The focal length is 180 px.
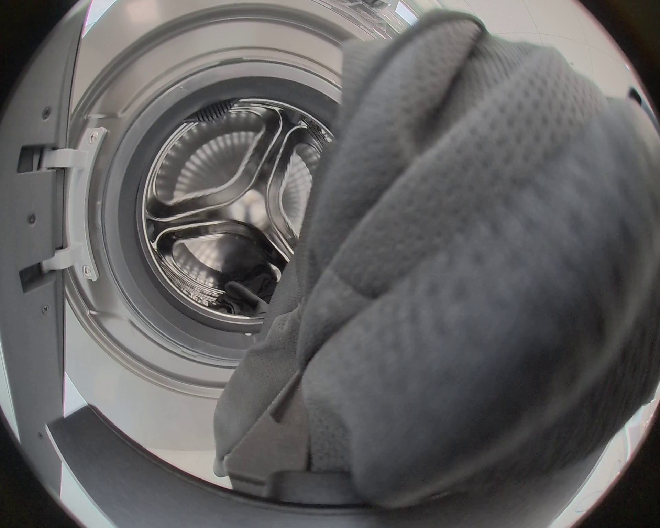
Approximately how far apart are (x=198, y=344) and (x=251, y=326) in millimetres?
89

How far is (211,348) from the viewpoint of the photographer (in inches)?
6.45

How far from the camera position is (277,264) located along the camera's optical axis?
0.48m

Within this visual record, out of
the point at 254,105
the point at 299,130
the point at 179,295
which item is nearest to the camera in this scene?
the point at 179,295

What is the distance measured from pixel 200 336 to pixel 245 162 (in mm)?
360

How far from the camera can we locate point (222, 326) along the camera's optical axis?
21.0 centimetres

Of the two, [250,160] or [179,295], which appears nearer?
[179,295]

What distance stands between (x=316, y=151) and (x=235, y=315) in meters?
0.44

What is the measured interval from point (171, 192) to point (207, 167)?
0.323 ft

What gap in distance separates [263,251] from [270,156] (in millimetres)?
238

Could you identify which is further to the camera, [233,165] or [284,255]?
[284,255]

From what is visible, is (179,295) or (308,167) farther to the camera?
(308,167)

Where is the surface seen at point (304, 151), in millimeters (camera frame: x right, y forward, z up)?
(-67, 419, 293)

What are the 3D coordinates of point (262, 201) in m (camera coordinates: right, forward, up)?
(-0.157, 0.387, 0.144)

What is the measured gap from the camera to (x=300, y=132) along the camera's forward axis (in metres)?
0.39

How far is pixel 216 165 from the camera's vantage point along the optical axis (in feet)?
1.06

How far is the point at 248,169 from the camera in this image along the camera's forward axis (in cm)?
34.8

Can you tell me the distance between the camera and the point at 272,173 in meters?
0.38

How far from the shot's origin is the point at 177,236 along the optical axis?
333 mm

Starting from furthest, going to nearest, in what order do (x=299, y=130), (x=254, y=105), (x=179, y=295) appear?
(x=299, y=130)
(x=254, y=105)
(x=179, y=295)

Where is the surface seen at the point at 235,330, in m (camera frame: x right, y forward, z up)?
(-0.130, 0.219, -0.092)

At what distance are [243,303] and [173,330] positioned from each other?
5.82 inches

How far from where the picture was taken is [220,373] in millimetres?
173
